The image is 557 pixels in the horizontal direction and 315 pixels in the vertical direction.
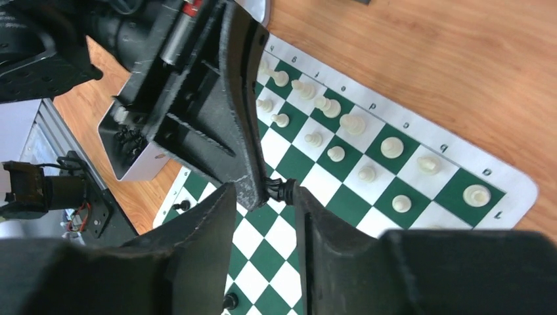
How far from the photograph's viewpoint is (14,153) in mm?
704

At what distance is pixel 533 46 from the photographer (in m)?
0.222

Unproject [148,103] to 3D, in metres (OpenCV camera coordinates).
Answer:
(-0.080, -0.033, 0.177)

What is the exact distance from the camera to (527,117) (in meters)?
0.221

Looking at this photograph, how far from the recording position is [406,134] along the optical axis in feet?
0.867

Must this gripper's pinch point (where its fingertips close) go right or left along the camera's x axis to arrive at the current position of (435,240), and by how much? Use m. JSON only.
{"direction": "right", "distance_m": 0.025}

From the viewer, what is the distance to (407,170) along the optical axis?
0.859 ft

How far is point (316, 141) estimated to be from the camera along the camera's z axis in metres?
0.305

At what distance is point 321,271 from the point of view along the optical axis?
65 millimetres

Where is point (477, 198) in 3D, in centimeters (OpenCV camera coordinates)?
(16.6, 3.5, 22.9)

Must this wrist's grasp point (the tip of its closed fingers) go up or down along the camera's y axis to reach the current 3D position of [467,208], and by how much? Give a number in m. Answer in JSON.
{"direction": "down", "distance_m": 0.026}

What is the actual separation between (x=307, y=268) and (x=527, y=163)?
0.230 meters

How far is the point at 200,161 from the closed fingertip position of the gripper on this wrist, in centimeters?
5.6

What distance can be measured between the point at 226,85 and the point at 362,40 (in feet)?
0.642

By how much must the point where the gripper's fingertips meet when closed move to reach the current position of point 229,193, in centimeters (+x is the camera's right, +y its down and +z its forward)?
(-1.6, 0.0, -1.6)

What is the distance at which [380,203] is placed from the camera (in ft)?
0.892

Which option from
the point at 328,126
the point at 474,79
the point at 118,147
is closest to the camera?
the point at 474,79

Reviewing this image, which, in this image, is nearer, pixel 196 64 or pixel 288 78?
pixel 196 64

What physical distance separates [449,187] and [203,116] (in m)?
0.214

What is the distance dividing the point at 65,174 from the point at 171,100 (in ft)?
1.794

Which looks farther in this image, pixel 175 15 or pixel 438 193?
pixel 438 193

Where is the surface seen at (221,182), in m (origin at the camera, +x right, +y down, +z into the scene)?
(-0.035, 0.017, 0.179)

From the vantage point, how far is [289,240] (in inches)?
12.51

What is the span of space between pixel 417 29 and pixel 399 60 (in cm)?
3.2

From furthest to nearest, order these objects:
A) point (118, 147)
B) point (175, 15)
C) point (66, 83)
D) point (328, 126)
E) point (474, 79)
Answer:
1. point (118, 147)
2. point (328, 126)
3. point (474, 79)
4. point (66, 83)
5. point (175, 15)

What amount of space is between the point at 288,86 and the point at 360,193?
5.78 inches

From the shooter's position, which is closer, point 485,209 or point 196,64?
point 196,64
